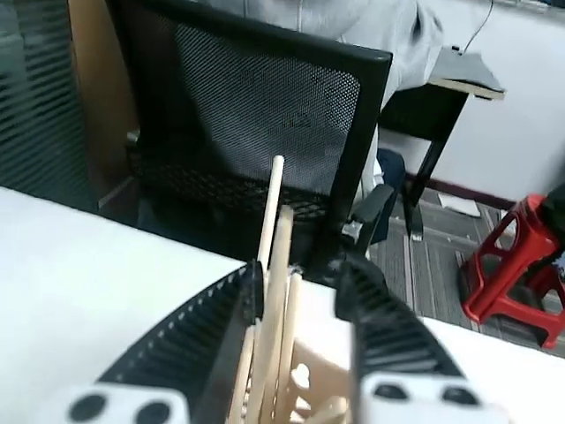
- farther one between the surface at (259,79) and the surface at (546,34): the surface at (546,34)
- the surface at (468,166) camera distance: 5.8 feet
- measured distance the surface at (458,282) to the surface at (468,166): 2.0 feet
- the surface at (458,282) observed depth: 4.7 feet
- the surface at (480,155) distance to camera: 5.7 feet
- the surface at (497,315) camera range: 4.4 feet
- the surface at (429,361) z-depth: 0.3 feet
